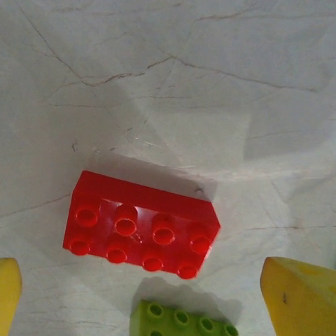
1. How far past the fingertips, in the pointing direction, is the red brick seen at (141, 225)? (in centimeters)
Roughly 2.6 cm.
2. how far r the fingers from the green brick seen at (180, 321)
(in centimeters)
Roughly 8.2 cm.
